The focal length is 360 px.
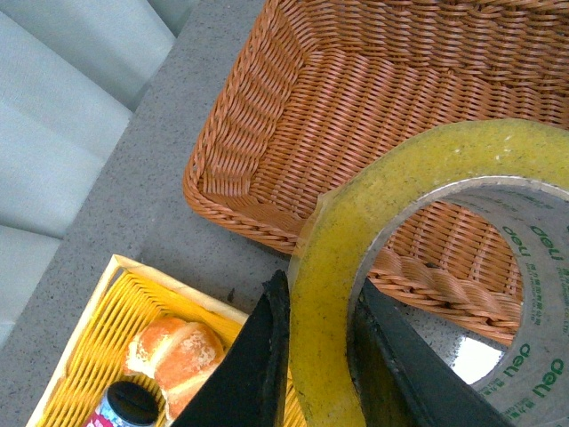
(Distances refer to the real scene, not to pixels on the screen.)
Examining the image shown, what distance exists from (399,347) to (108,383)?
1.040 ft

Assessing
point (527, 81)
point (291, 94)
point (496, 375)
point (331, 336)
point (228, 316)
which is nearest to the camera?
point (331, 336)

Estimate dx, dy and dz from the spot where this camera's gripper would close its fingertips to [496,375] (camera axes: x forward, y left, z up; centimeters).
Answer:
(2.7, -6.8, -3.9)

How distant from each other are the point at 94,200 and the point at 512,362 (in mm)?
413

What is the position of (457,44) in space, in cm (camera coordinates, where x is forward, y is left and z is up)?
(28.8, -14.2, 14.3)

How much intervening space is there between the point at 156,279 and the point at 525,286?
0.240 metres

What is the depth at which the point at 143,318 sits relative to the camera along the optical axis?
1.036ft

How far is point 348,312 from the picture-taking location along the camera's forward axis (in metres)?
0.087

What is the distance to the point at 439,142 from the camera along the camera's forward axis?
8.7cm

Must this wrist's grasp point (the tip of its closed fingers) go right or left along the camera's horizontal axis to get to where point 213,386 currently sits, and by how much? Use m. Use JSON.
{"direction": "left", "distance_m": 0.022}

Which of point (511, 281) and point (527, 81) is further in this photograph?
point (527, 81)

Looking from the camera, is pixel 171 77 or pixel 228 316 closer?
pixel 228 316

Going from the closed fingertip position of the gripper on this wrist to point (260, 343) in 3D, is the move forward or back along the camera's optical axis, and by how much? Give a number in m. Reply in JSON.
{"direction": "back", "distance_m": 0.032}

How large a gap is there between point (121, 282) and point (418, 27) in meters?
0.326

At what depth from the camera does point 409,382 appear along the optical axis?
0.204 feet

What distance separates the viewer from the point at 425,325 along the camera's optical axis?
0.267 m

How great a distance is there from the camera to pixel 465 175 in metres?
0.086

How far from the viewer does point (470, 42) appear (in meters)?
0.282

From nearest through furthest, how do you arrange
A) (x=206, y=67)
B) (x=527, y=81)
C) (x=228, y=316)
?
(x=228, y=316)
(x=527, y=81)
(x=206, y=67)

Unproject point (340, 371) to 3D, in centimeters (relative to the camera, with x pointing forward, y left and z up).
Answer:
(8.6, -1.4, -3.7)

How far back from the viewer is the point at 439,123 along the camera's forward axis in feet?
1.000

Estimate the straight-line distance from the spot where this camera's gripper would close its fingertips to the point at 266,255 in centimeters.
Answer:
22.3

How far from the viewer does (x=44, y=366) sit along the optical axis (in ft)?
1.156

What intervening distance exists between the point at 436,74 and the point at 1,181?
0.409 metres

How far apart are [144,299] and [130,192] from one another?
0.137 metres

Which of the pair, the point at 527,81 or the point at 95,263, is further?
the point at 95,263

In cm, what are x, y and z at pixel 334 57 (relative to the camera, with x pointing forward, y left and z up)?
(34.6, -4.9, 15.8)
